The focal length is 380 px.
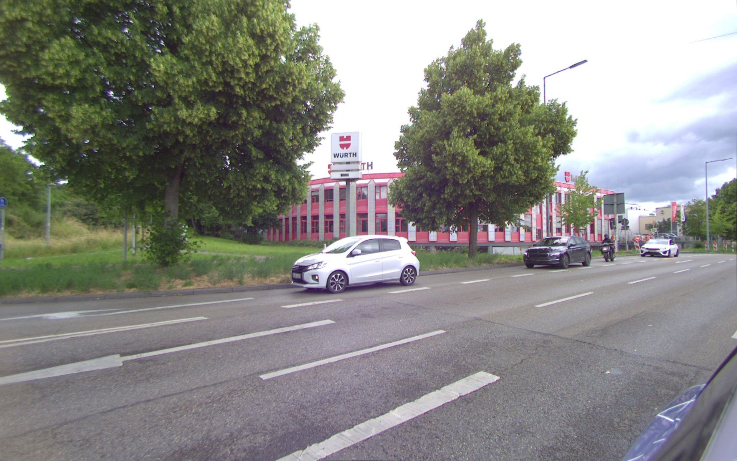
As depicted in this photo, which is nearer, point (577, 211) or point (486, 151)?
point (486, 151)

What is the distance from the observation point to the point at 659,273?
1405 centimetres

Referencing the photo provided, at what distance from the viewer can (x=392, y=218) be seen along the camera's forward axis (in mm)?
39613

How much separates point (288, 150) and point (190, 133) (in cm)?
309

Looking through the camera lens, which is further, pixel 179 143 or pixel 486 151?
pixel 486 151

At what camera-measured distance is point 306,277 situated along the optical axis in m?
9.95

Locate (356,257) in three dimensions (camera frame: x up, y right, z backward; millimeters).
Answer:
(-795, -190, -10137)

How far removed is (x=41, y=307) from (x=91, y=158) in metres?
4.32

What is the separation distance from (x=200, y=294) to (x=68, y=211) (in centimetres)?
3166

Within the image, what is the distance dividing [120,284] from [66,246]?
16.8 m

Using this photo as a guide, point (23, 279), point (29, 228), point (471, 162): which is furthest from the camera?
point (29, 228)

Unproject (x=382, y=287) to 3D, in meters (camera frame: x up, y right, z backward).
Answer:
(-1.63, 0.51, -10.49)

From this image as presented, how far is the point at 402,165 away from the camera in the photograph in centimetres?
2084

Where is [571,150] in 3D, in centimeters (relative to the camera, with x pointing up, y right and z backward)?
(369, 1048, -1918)

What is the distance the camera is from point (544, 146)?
16812mm

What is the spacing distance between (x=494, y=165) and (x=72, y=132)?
15085 mm

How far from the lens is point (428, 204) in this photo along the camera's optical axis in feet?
60.4

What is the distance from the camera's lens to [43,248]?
21096 millimetres

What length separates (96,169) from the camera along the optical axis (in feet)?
37.7

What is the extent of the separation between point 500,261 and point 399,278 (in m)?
9.44

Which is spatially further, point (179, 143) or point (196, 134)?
point (179, 143)

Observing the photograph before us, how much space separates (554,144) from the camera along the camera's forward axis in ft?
62.3

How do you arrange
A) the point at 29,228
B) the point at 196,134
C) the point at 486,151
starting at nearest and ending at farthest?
1. the point at 196,134
2. the point at 486,151
3. the point at 29,228
